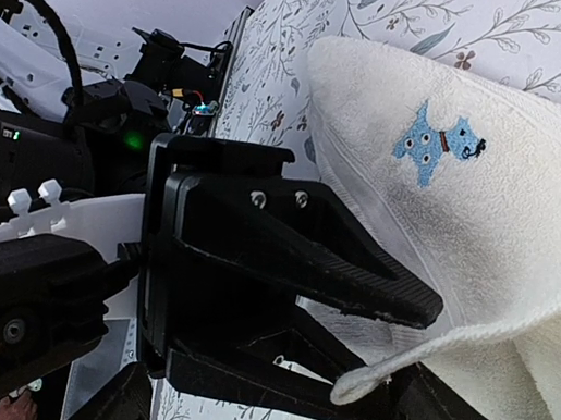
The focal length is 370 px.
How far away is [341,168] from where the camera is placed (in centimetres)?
20.3

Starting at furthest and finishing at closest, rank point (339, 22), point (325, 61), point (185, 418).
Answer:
point (339, 22), point (185, 418), point (325, 61)

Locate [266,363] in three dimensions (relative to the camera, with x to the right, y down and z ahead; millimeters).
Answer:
(-4, 50, 113)

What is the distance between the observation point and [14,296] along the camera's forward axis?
2.85 inches

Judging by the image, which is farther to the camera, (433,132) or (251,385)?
(433,132)

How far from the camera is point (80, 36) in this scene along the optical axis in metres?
0.372

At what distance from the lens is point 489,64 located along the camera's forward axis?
0.516 feet

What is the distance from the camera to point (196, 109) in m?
0.504

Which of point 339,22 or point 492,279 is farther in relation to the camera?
point 339,22

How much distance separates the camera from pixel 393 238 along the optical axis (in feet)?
0.531

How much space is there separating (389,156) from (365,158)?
1.6 cm

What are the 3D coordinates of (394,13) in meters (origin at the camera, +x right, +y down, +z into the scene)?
(0.086, -0.144, 0.240)

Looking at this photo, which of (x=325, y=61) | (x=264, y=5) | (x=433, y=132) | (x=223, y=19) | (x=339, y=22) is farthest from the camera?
(x=223, y=19)

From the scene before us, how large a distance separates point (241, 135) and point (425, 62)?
0.815 ft

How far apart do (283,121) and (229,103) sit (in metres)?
0.171

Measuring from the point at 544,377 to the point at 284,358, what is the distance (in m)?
0.100

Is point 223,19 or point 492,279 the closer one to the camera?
point 492,279

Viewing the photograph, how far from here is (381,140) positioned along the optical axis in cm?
17.8

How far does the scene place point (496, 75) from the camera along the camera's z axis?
0.500 ft

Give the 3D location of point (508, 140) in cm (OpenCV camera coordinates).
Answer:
(8.4, -2.4, 11.7)

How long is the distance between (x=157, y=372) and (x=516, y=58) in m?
0.214

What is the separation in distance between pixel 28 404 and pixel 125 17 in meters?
0.974

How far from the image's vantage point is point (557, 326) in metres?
0.088
